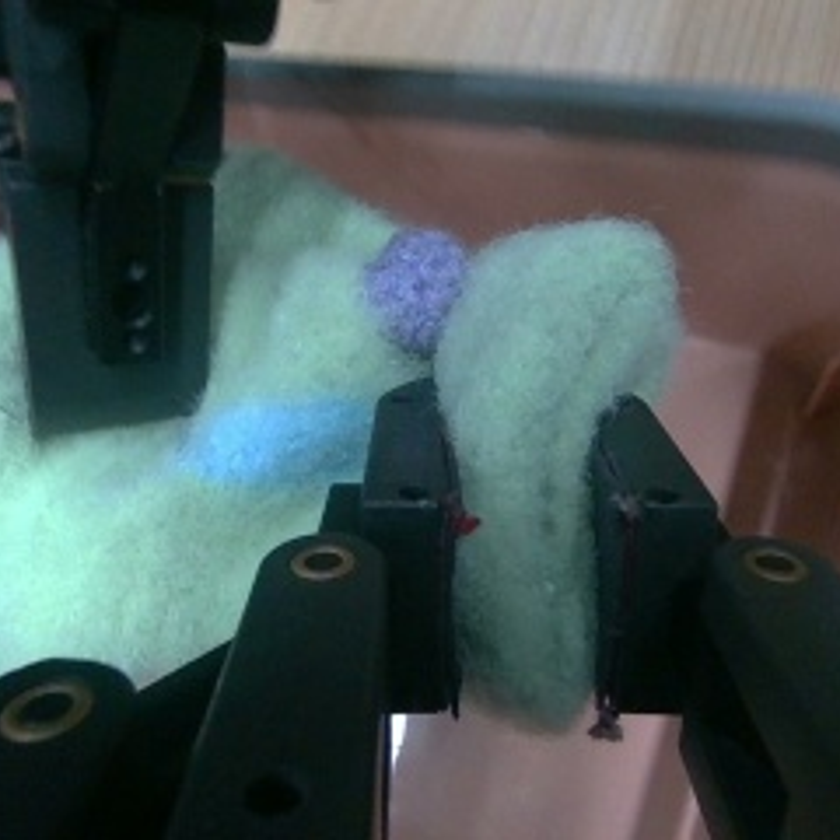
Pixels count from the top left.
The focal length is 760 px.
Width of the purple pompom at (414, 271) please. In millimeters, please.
roughly 12 mm
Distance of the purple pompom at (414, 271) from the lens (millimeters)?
roughly 102 mm
